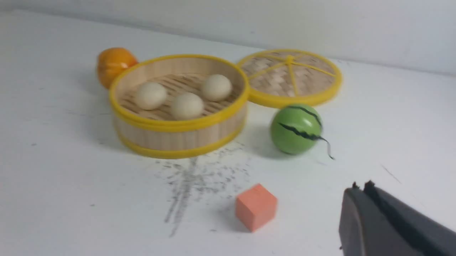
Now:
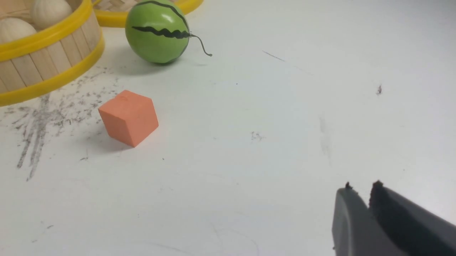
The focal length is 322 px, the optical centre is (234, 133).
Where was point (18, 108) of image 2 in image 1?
[173, 165]
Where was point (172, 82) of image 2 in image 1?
[294, 176]
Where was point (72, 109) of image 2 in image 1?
[212, 178]
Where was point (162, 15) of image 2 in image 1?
[306, 120]
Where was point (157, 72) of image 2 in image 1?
[283, 159]
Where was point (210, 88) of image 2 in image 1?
[326, 194]
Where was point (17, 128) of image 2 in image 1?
[170, 183]
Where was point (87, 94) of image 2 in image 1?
[225, 167]
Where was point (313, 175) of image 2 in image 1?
out of view
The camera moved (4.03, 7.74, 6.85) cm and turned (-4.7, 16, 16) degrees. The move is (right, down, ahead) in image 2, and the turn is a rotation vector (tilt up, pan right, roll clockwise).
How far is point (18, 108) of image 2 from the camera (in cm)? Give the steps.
Match in image 1: (173, 165)
Lens distortion: small
Corrected for the turn = (173, 165) rotated by (4.7, -16, -16) degrees = (83, 171)
Shift in x = 83 - 18 = 65 px
Pixels from centre = 83 - 234 = -151 px
Depth = (focal length * move right - pixels from centre * move ahead) / shift = (322 * 4.03 - (-151) * 6.85) / 65 = (1297.66 - (-1034.35)) / 65 = 2332.01 / 65 = 35.9 cm
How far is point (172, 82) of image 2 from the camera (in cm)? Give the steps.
Match in image 1: (294, 176)
Lens distortion: small
Corrected for the turn = (294, 176) rotated by (4.7, -16, -16) degrees = (210, 144)
Shift in y = 144 - 82 = 62 px
Pixels from centre = 144 - 133 = 11 px
Depth = (focal length * move down - pixels from centre * move ahead) / shift = (322 * 7.74 - 11 * 6.85) / 62 = (2492.28 - 75.35) / 62 = 2416.93 / 62 = 39.0 cm
